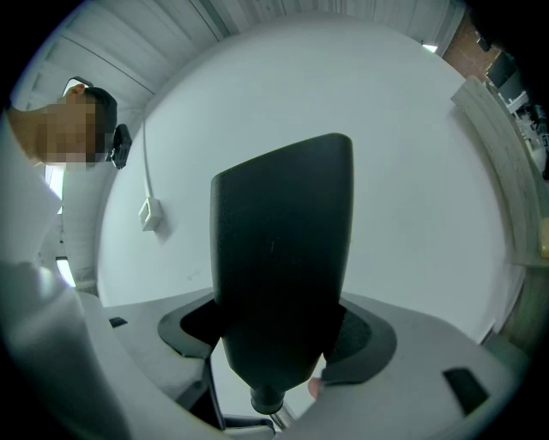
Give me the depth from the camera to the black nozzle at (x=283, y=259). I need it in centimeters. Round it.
7 cm.
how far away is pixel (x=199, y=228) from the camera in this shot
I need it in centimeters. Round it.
32 cm.
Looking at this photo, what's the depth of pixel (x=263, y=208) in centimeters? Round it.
7 cm.
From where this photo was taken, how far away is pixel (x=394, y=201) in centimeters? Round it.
21 cm.
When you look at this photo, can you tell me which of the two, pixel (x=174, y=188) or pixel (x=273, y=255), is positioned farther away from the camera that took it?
Pixel (x=174, y=188).
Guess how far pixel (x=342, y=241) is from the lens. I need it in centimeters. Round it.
6 cm.
